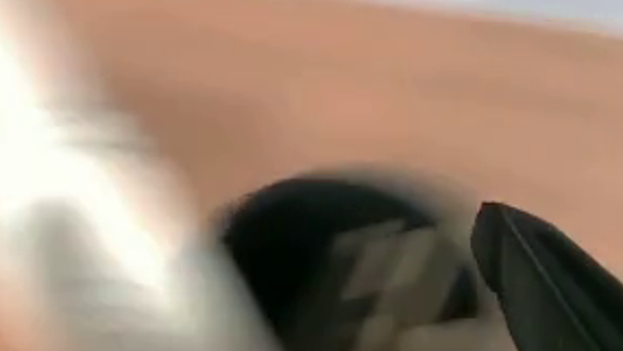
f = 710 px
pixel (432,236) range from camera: 36 centimeters
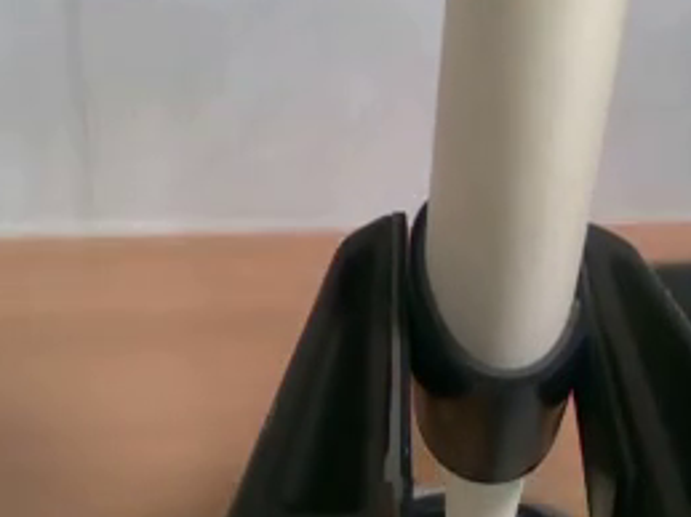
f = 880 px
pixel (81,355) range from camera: 64 centimeters
